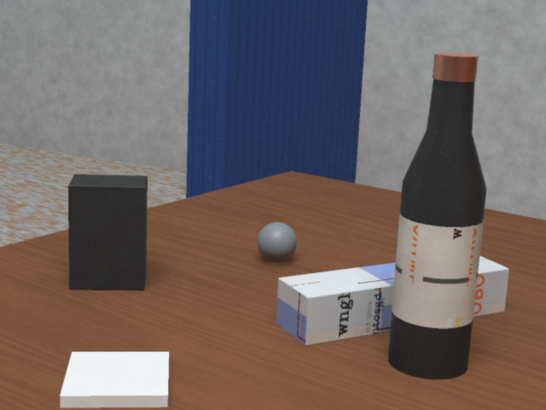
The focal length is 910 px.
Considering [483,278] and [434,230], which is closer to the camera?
[434,230]

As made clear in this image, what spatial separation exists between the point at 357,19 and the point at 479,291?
1469 mm

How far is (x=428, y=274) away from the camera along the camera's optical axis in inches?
25.21

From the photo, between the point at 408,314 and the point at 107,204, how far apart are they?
28.7 cm

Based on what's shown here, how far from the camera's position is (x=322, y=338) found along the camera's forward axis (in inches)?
28.07

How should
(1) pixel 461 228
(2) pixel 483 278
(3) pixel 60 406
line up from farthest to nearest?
1. (2) pixel 483 278
2. (1) pixel 461 228
3. (3) pixel 60 406

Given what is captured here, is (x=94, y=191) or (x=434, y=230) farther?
(x=94, y=191)

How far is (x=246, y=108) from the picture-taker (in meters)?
1.865

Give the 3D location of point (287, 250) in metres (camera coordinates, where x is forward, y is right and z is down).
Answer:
(0.891, 0.015, 0.045)

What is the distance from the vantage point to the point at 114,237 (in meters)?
0.796

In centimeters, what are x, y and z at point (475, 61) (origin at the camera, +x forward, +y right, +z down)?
(62.2, 13.9, -9.8)

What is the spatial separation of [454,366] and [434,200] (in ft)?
0.416

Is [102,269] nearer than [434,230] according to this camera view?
No

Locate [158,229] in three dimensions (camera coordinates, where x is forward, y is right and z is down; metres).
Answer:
(1.003, -0.127, 0.027)

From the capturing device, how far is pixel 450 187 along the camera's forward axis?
2.049 feet

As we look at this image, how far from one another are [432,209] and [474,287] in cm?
7.2

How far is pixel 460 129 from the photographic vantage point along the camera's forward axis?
2.059 feet

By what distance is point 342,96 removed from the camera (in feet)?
7.103

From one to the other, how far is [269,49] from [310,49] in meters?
0.159

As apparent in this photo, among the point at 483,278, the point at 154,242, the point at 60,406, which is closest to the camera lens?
the point at 60,406

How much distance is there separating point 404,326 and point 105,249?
28.4 centimetres

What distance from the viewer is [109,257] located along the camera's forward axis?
800 mm

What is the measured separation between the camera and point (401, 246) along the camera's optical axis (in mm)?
655
